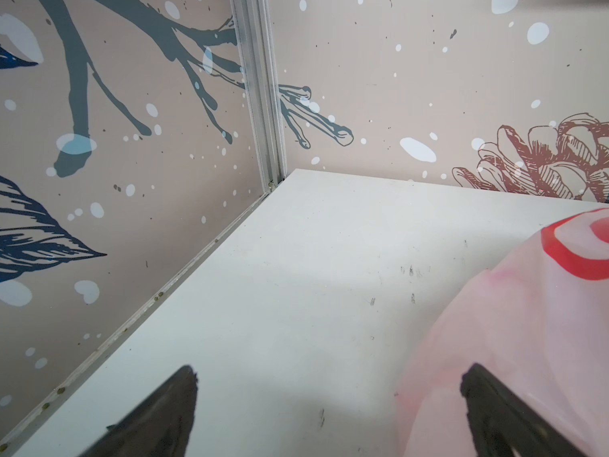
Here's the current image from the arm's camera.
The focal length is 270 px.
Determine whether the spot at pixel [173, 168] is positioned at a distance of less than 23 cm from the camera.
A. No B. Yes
A.
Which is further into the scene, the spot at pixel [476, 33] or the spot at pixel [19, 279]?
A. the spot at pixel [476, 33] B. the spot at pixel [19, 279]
A.
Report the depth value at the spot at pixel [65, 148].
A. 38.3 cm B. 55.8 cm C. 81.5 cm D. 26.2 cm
D.
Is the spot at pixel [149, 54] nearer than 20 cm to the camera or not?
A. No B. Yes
A.
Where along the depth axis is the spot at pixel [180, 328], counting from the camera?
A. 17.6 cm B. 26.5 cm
B.
